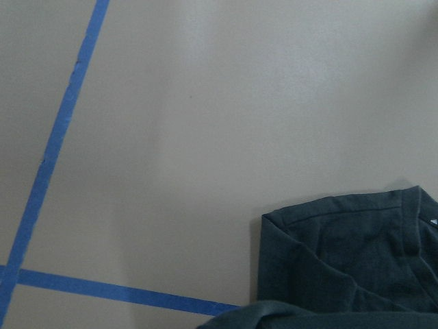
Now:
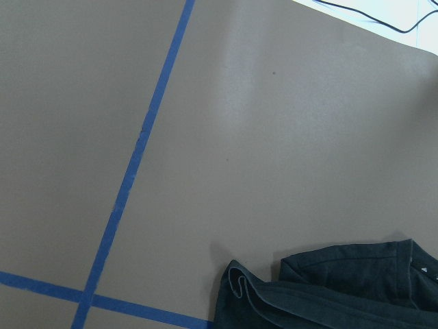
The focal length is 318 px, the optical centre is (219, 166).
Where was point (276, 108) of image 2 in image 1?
[251, 33]
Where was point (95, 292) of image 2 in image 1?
[22, 266]
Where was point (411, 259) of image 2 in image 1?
[419, 210]
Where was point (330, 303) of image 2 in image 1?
[323, 265]
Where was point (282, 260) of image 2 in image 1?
[263, 216]
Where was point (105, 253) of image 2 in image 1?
[32, 216]
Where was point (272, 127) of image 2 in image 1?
[246, 57]
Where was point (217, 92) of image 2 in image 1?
[175, 14]
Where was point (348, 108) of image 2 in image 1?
[340, 33]
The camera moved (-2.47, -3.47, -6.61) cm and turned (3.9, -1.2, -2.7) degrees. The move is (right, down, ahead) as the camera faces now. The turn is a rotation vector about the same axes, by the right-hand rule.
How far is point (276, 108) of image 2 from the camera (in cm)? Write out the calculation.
Match in image 1: (251, 33)
Lens distortion: small
With the camera's turn undone = (251, 33) rotated by (-3.9, 1.2, 2.7) degrees = (262, 59)
Shift in y = 59 - 108 = -49 px
Pixels from centre = 59 - 166 = -107 px
Depth = (focal length * move down - pixels from centre * move ahead) / shift = (318 * (-3.47) - (-107) * (-6.61)) / (-49) = (-1103.46 - 707.27) / (-49) = -1810.73 / (-49) = 37.0 cm
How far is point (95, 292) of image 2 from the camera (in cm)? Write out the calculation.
Match in image 1: (22, 266)
Lens distortion: small
With the camera's turn undone = (22, 266) rotated by (-3.9, 1.2, 2.7) degrees = (22, 279)
Shift in x = 22 - 95 = -73 px
Pixels from centre = 22 - 219 = -197 px
Depth = (focal length * move right - pixels from centre * move ahead) / shift = (318 * (-2.47) - (-197) * (-6.61)) / (-73) = (-785.46 - 1302.17) / (-73) = -2087.63 / (-73) = 28.6 cm
